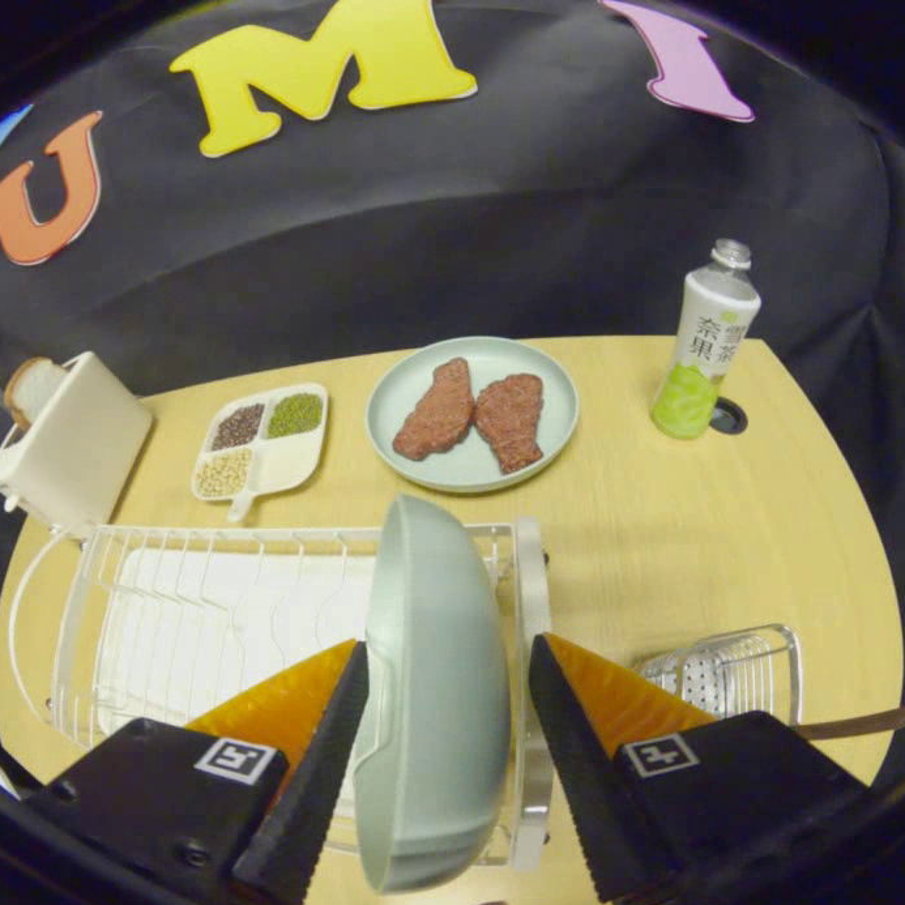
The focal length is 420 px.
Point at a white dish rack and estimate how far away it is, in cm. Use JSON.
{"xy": [201, 605], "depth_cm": 32.8}
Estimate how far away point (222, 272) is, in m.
0.47
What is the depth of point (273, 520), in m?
0.39
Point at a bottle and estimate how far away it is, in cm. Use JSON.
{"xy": [724, 302], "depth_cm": 23.2}
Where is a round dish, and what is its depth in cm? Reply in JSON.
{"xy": [462, 472], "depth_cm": 40.1}
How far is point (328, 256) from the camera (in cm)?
47.4
